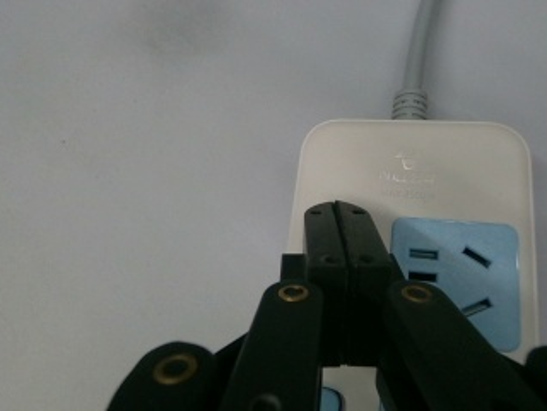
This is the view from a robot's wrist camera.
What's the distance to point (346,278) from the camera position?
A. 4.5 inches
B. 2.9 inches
B
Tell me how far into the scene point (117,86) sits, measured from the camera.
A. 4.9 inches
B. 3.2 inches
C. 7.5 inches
C
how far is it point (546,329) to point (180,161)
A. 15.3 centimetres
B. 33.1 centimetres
A
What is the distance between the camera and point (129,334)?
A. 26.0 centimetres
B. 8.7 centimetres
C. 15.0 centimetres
C
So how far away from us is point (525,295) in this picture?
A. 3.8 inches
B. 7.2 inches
A
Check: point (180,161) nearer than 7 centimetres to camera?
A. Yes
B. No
B
